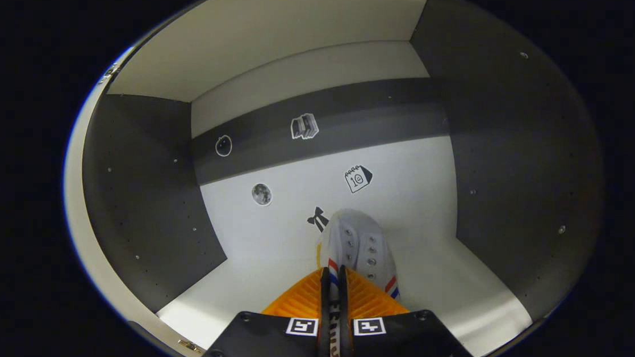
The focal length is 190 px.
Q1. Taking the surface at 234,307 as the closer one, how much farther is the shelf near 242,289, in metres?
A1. approx. 0.051 metres

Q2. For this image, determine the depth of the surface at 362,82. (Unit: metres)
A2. approx. 0.251 metres

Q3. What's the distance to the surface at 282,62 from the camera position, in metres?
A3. approx. 0.276 metres

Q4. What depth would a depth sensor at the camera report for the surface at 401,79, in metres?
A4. approx. 0.235 metres

